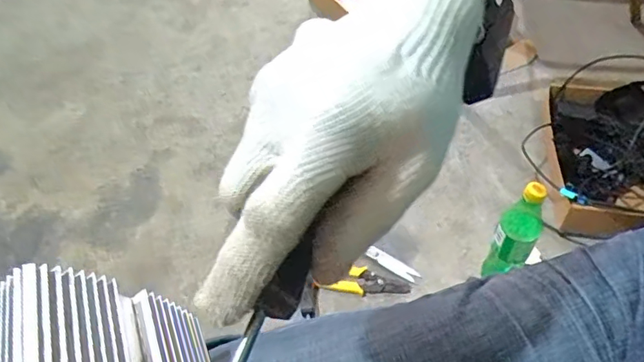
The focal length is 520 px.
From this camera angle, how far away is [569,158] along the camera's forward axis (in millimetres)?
1040

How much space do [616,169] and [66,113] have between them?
3.724 ft

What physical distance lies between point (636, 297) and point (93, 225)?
2.906ft

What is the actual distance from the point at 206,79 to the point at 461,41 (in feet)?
3.24

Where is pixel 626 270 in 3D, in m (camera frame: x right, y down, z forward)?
(0.201, 0.059, 0.342)

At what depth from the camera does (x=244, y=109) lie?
1.14m

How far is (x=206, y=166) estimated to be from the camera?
104.6 centimetres

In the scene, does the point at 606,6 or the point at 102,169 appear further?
the point at 606,6

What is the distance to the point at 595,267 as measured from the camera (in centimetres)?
35.5

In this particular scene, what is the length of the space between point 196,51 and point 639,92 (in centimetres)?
96.9

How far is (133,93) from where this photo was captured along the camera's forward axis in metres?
1.13

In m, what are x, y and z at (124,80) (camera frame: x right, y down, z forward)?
(-0.434, -0.221, 1.138)

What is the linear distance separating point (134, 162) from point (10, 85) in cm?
35.1

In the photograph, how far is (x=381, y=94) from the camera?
8.19 inches

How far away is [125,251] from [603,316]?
2.639ft

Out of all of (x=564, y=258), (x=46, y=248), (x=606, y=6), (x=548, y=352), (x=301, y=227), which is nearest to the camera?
(x=301, y=227)

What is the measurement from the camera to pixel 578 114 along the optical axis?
110.8 centimetres

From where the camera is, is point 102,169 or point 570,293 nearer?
point 570,293

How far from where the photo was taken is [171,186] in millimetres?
1006

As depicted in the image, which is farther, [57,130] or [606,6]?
[606,6]

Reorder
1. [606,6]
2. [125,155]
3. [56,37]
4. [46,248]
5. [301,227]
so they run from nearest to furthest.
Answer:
[301,227]
[46,248]
[125,155]
[56,37]
[606,6]

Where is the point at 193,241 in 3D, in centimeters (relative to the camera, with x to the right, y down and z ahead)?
(-23.6, 11.2, 94.7)

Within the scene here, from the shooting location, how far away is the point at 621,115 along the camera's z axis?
1.09 meters
